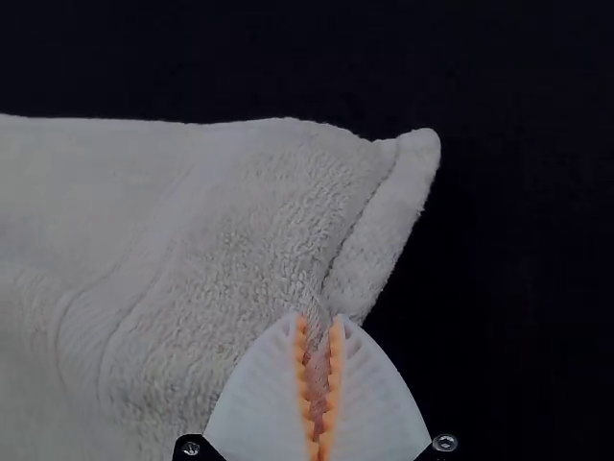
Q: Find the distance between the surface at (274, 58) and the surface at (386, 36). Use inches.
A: around 2.0 inches
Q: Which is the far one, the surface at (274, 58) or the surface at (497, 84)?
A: the surface at (274, 58)
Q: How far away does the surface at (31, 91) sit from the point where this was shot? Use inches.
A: around 11.1 inches
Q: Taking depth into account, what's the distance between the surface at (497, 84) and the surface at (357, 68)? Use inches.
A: around 2.3 inches
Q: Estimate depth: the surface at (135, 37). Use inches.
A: around 10.4 inches
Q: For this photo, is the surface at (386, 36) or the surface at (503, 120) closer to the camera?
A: the surface at (503, 120)
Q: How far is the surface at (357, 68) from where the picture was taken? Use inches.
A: around 8.3 inches
